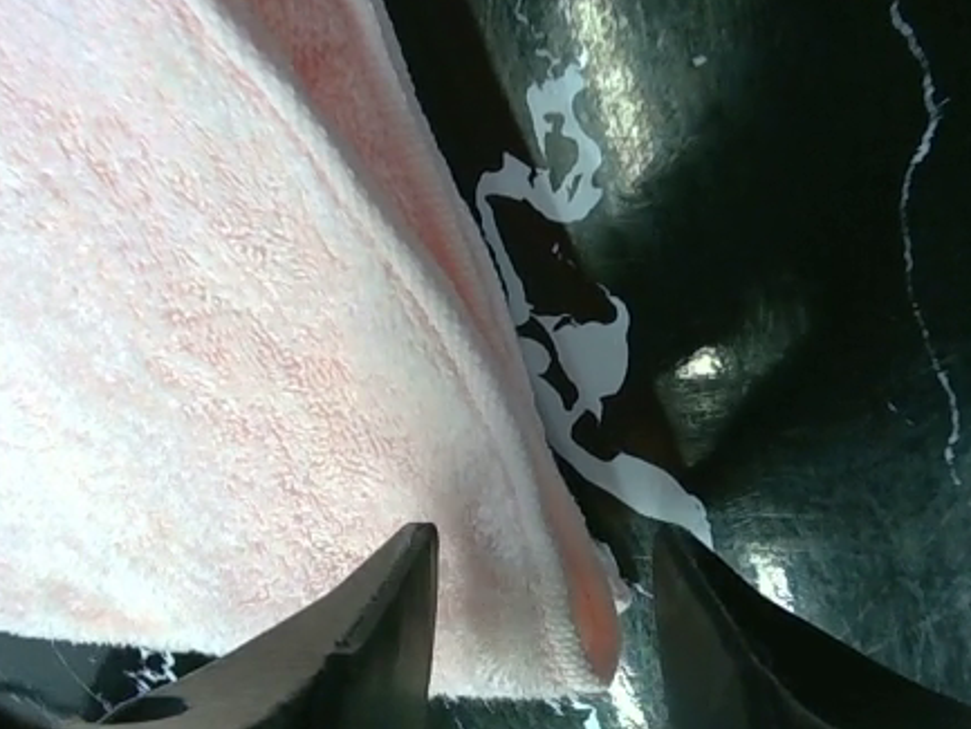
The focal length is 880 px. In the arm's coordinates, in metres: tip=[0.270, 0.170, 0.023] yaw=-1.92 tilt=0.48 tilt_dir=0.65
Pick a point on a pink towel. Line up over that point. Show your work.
Pink towel: at (173, 335)
Going straight down, the gripper lands at: (543, 547)
Offset right in the image: about -0.065 m
Offset up in the image: about 0.030 m
Image right, in the arm's axes = (cos(yaw), sin(yaw)) = (cos(-1.92), sin(-1.92)) = (-0.342, -0.940)
Image up, in the arm's axes = (-sin(yaw), cos(yaw)) = (0.940, -0.342)
Move = offset right * image right + offset up * image up = -0.065 * (-0.342, -0.940) + 0.030 * (0.940, -0.342) = (0.050, 0.051) m
Goal = tip + move = (0.270, 0.170) + (0.050, 0.051) = (0.320, 0.221) m
Length of the move = sqrt(0.050^2 + 0.051^2) = 0.071 m
Lined up before moving (within 0.02 m)? 0.071 >= 0.02, so no
